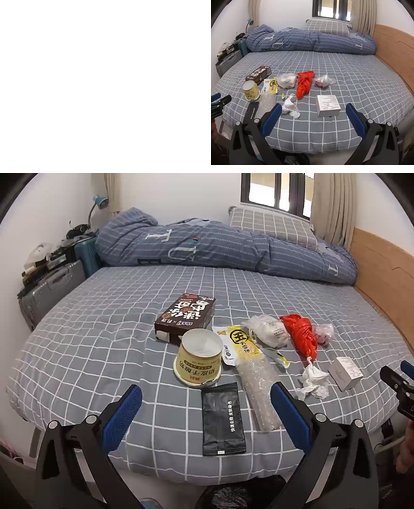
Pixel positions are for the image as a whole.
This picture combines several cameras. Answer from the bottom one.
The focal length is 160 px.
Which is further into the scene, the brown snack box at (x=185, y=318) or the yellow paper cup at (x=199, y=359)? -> the brown snack box
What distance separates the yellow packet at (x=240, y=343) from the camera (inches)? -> ~13.4 in
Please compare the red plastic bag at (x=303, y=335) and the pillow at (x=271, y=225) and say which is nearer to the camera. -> the red plastic bag
